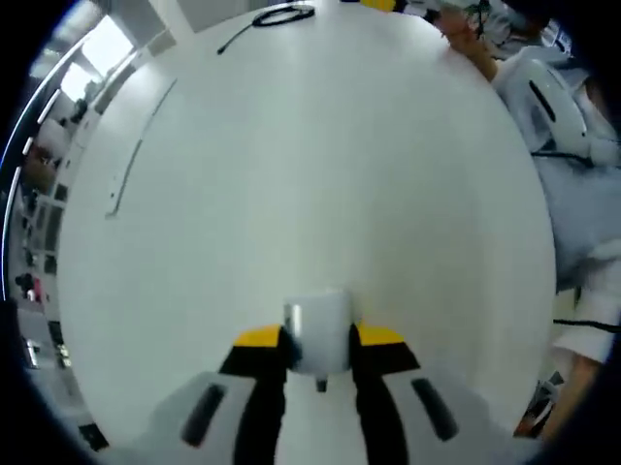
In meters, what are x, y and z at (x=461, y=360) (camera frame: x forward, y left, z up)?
(0.109, -0.119, -0.105)

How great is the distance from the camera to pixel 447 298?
12.4 centimetres

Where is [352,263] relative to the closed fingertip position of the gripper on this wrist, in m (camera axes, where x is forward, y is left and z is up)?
(0.017, -0.029, 0.028)

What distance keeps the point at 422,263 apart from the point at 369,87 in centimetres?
18.8

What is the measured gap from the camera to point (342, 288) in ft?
0.452

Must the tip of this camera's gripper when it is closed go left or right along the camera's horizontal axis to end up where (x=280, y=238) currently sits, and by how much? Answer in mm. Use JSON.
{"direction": "left", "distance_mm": 23}

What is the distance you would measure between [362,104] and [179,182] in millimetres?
208

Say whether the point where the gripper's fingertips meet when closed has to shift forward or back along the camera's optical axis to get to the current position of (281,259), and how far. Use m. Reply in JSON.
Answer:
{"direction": "forward", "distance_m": 0.024}

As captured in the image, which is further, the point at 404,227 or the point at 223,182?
the point at 223,182

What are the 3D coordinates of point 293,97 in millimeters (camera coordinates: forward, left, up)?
(187, 23, 146)

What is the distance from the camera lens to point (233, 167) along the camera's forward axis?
17.4 centimetres

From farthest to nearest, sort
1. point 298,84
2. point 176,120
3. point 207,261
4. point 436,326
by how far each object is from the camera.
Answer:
point 176,120, point 298,84, point 207,261, point 436,326

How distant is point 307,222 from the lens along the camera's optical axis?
0.152m

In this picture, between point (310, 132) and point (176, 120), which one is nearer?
point (310, 132)

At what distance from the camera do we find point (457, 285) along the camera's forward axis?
125 millimetres

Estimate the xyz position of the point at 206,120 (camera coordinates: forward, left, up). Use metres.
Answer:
(0.200, 0.135, 0.137)

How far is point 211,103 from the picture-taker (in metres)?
0.209

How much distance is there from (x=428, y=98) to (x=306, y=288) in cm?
23.4

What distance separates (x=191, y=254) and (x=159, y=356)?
0.128 meters

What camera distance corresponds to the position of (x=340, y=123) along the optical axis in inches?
6.70

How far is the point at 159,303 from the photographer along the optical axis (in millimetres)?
154

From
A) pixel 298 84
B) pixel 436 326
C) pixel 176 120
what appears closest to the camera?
pixel 436 326

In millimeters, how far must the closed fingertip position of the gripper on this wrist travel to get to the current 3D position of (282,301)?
26

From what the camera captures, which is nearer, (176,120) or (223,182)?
(223,182)

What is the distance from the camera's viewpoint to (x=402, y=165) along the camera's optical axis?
15.3cm

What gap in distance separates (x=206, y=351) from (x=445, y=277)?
206 millimetres

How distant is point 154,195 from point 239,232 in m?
0.139
